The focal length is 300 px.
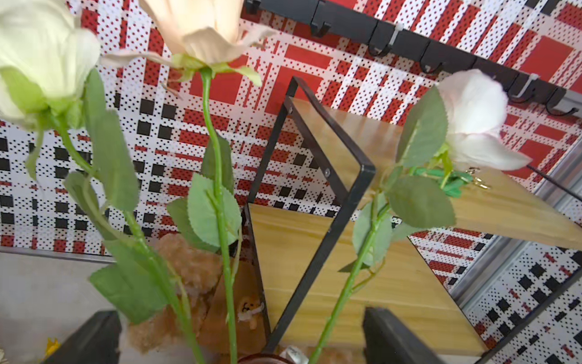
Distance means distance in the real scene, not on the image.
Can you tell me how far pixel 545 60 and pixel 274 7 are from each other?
448 millimetres

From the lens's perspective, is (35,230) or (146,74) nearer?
(146,74)

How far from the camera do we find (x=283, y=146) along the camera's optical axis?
19.95 inches

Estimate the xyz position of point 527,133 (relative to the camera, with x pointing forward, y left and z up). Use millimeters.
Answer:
(615, -409, 85)

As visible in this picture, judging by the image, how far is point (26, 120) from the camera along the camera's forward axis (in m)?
0.129

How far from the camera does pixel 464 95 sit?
0.257 m

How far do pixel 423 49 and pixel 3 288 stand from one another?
659 millimetres

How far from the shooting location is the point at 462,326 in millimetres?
460

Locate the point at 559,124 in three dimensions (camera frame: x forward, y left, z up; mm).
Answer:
(621, -463, 100)

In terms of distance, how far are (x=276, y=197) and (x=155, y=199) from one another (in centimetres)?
21.8

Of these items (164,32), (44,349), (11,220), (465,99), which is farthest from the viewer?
(11,220)

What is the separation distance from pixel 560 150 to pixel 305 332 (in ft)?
2.000

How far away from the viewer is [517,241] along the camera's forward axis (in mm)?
735

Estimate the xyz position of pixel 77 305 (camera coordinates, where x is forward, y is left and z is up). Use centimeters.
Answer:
(42.1, 31.7, -17.2)

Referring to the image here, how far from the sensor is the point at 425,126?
24.5 centimetres

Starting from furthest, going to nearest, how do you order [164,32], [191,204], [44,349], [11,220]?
1. [11,220]
2. [44,349]
3. [191,204]
4. [164,32]

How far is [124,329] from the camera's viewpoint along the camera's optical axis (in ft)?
1.402

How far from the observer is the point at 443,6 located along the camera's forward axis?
16.92 inches

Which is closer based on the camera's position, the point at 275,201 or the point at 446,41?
the point at 446,41

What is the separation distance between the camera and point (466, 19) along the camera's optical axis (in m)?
0.451

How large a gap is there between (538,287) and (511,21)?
0.510m

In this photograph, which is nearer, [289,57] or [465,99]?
[465,99]

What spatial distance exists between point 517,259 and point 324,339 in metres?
0.675
